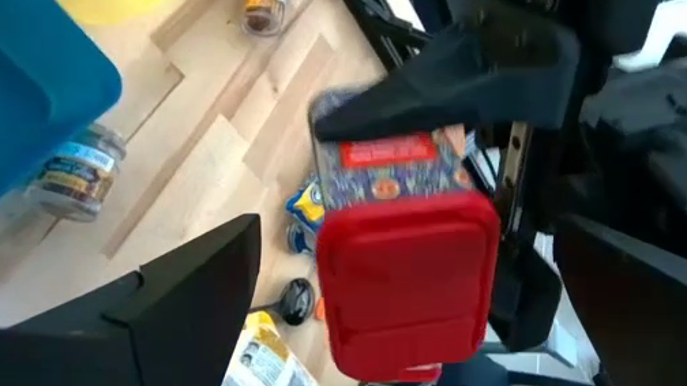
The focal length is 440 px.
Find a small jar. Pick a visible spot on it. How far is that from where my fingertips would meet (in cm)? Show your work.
Where the fingertips would meet: at (412, 231), depth ~ 11.0 cm
Small jar: at (68, 171), depth ~ 26.2 cm
Ahead = object depth - fingertip depth = 26.2 - 11.0 = 15.2 cm
Right of the fingertips ~ -19.1 cm
Down from the fingertips ~ -0.9 cm
Total distance = sqrt(ahead**2 + right**2 + down**2) = sqrt(15.2**2 + (-19.1)**2 + (-0.9)**2) = 24.4 cm
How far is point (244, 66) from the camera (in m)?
0.439
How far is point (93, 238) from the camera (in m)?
0.300
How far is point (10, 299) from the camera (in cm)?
25.8
